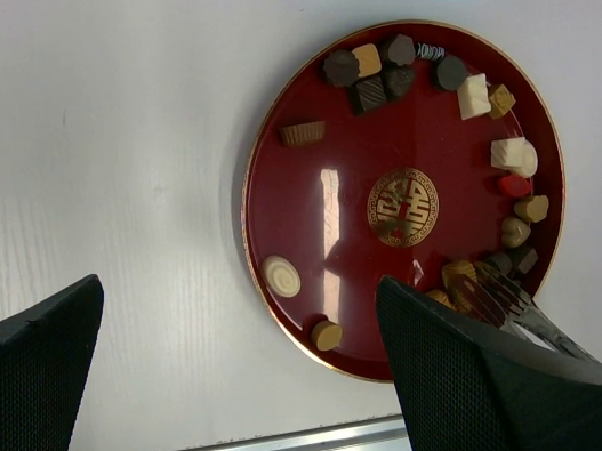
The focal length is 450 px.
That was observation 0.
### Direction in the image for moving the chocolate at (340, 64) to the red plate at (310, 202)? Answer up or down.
down

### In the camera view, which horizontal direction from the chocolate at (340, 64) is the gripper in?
left

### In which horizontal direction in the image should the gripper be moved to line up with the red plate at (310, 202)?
right

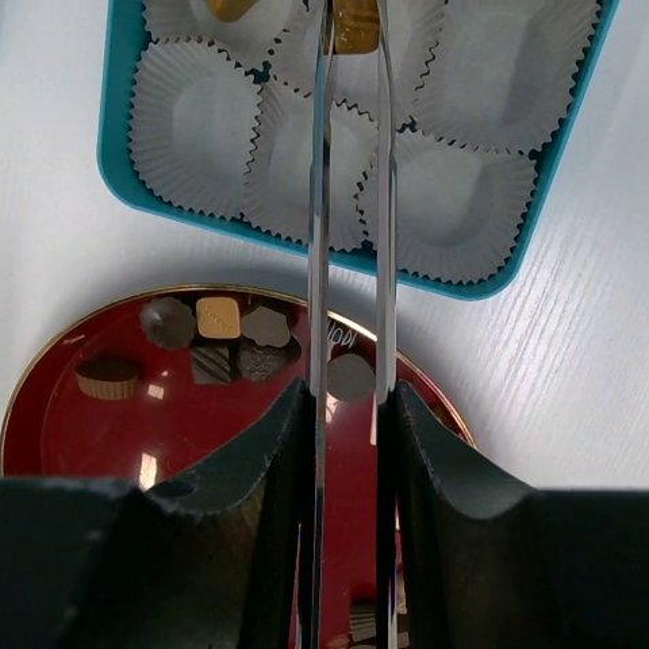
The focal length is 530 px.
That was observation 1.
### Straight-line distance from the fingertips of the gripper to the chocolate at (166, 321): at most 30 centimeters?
Yes

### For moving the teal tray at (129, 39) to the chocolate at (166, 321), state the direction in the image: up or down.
down

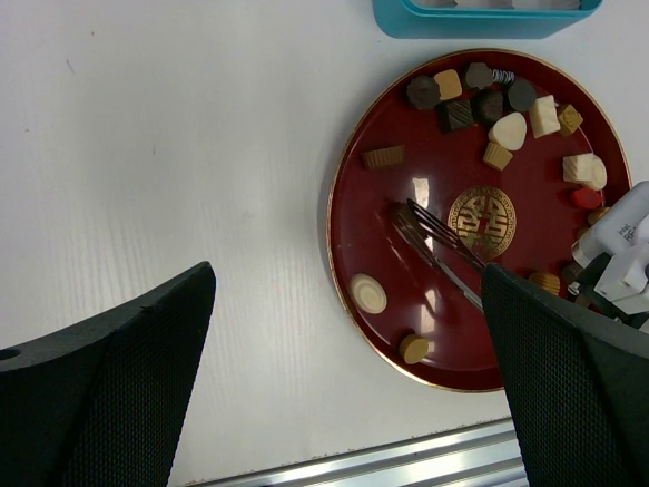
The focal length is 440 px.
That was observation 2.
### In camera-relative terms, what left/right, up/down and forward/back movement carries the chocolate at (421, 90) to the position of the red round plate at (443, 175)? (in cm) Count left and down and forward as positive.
-2.4, +6.7, +2.8

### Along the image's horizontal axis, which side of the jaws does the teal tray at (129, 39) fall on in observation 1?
left

